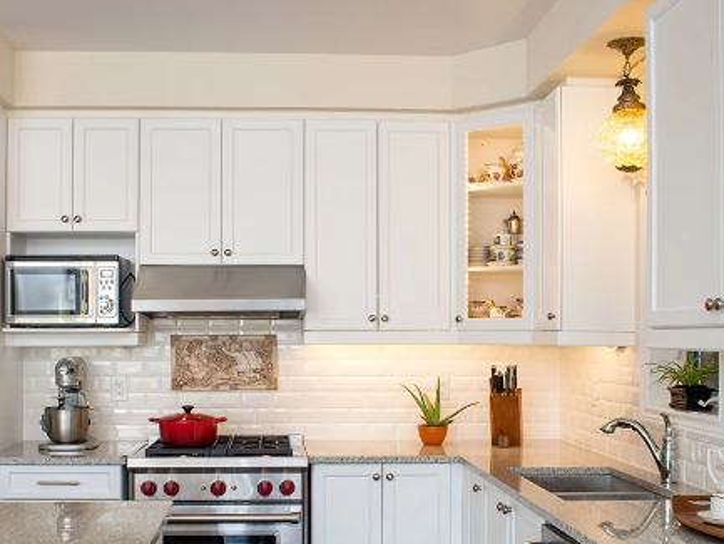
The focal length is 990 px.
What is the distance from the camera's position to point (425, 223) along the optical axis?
458 cm

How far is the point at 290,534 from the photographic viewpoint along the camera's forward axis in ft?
13.4

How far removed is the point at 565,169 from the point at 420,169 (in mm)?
824

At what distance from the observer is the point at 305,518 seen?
415 cm

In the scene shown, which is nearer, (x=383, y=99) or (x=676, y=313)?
(x=676, y=313)

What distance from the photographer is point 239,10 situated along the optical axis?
3.96 m

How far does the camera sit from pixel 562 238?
3.97 m

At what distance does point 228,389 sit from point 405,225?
1190 millimetres

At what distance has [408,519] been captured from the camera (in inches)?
166

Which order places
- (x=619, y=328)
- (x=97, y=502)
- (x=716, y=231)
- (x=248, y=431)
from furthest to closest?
(x=248, y=431) → (x=619, y=328) → (x=97, y=502) → (x=716, y=231)

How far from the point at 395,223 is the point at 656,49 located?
6.35 ft

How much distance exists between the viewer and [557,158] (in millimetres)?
4017

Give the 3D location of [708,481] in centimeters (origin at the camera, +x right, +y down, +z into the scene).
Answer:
(114, 69, 326)

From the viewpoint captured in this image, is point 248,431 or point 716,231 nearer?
point 716,231

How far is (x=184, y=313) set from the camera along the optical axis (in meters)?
4.62

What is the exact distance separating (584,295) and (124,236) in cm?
216

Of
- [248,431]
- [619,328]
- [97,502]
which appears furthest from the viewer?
[248,431]

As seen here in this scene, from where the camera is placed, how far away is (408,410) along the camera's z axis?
4.88 metres

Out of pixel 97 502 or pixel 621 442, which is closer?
pixel 97 502

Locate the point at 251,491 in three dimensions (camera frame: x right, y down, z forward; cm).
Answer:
(-46, 91, 412)

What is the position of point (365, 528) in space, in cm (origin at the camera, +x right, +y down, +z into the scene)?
(1, 109, 421)

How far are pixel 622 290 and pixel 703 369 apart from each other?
24.2 inches

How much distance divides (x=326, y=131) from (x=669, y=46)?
2.13 meters
